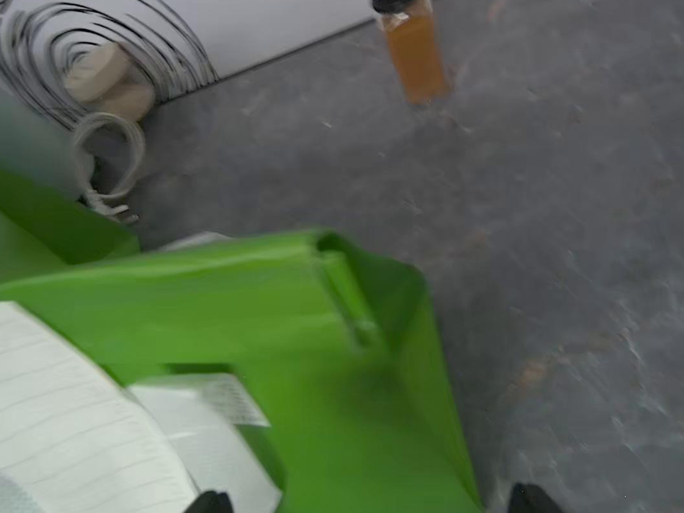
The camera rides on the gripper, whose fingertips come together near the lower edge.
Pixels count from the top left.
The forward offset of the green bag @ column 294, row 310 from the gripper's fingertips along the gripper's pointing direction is 3.1 centimeters.
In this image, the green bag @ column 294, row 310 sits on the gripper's left.
